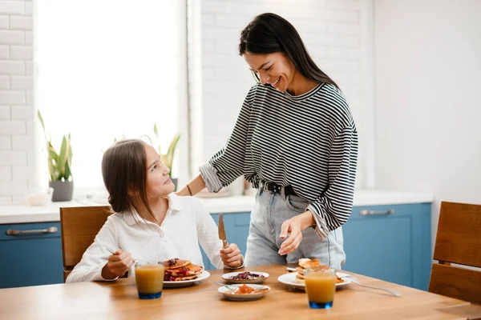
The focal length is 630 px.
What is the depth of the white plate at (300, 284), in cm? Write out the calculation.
Opposite edges: (278, 281), (351, 281)
Real size ≈ 20.0 cm
Apparent size = 351 - 278 = 73 px
Distance from the camera = focal length * real size / apparent size = 630 * 20.0 / 73 = 172.6 cm
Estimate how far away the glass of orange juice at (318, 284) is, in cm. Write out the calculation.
Opposite edges: (320, 265), (320, 308)
Real size ≈ 10.1 cm
Apparent size = 308 - 265 = 43 px
Distance from the camera = focal length * real size / apparent size = 630 * 10.1 / 43 = 148.0 cm
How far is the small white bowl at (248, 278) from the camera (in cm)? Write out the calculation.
Opposite edges: (221, 276), (268, 276)
Real size ≈ 13.3 cm
Apparent size = 268 - 221 = 47 px
Distance from the camera = focal length * real size / apparent size = 630 * 13.3 / 47 = 178.3 cm
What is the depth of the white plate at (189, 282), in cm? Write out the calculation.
Opposite edges: (163, 286), (210, 275)
Real size ≈ 13.6 cm
Apparent size = sqrt((210 - 163)^2 + (286 - 275)^2) = 48 px
Distance from the camera = focal length * real size / apparent size = 630 * 13.6 / 48 = 178.5 cm
